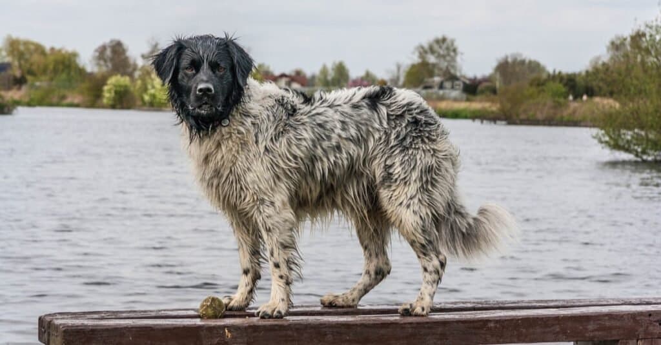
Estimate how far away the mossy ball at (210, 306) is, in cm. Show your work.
Edge pixels: (198, 309), (225, 309)
True size ≈ 19.1 cm
Size in pixels = 225 - 198 = 27 px
Focal length ≈ 1010 px
Depth = focal length × true size / size in pixels = 1010 × 19.1 / 27 = 714.5 cm
